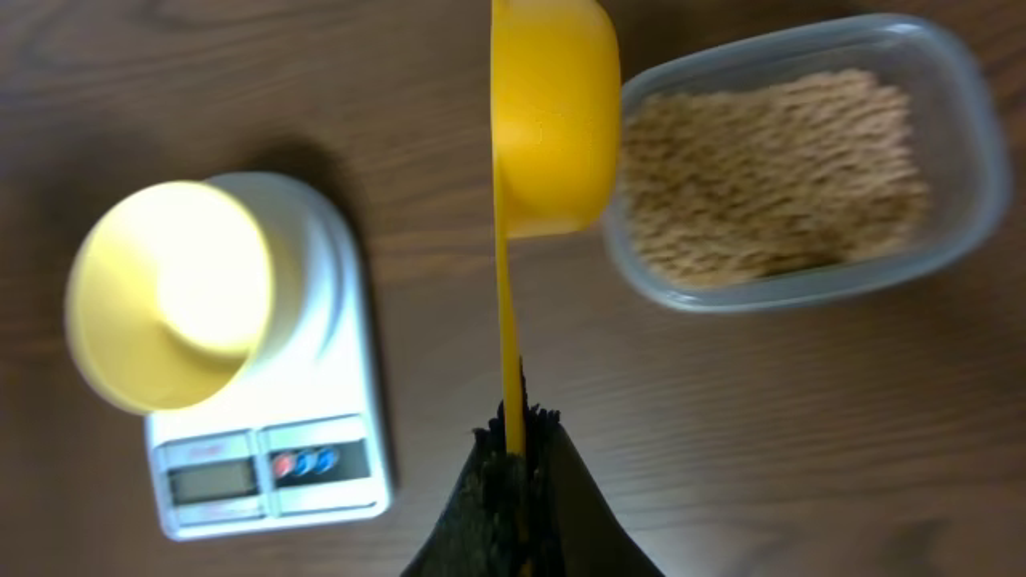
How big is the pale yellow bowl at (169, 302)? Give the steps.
Physical size ≈ 11.7 cm
Edge pixels: (169, 183), (169, 407)
Size in pixels = 407 - 183 = 224 px
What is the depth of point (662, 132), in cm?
24.6
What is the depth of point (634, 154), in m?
0.24
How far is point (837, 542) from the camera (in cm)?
27.2
